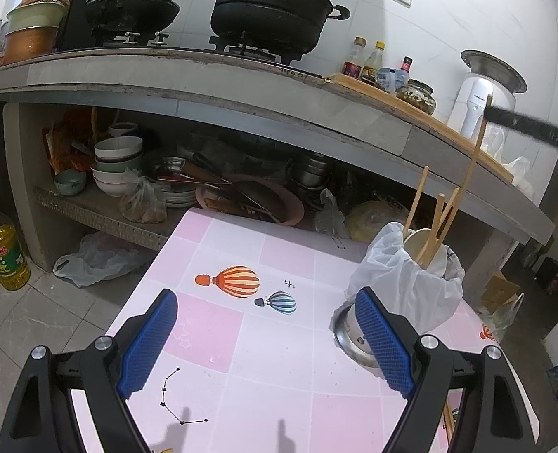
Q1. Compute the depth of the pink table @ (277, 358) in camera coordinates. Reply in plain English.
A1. Roughly 28.3 cm.

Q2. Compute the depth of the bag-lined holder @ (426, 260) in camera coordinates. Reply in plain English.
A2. Roughly 27.6 cm.

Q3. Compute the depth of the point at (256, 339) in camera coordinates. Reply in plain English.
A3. Roughly 30.0 cm.

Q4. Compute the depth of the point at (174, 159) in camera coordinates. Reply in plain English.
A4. Roughly 66.2 cm.

